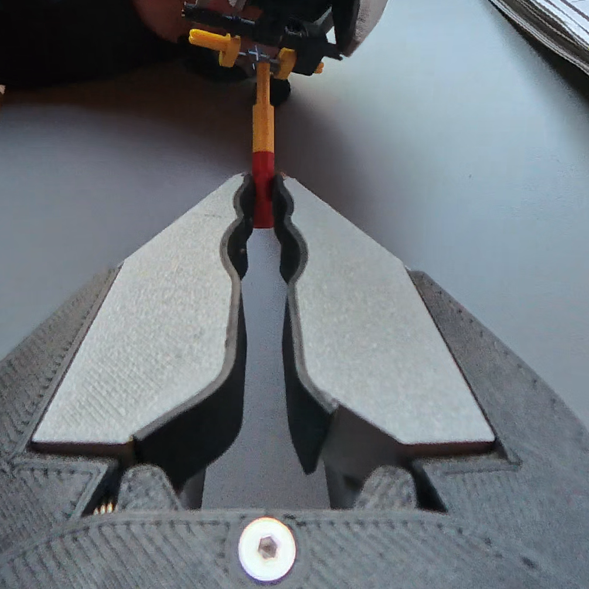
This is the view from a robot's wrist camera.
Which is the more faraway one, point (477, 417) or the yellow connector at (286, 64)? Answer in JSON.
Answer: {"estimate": "yellow connector at (286, 64)"}
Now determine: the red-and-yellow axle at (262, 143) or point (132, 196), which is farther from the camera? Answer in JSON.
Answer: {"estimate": "point (132, 196)"}
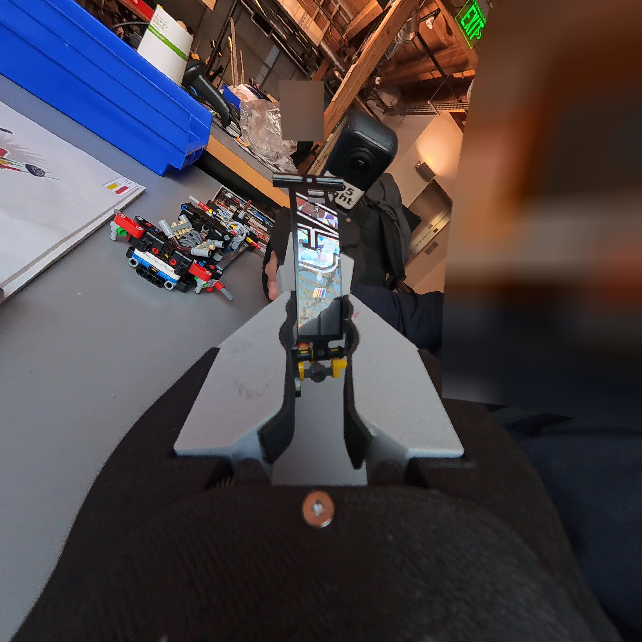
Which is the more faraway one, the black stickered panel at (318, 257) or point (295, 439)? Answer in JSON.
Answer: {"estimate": "point (295, 439)"}
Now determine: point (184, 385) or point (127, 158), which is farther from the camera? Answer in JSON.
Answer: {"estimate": "point (127, 158)"}
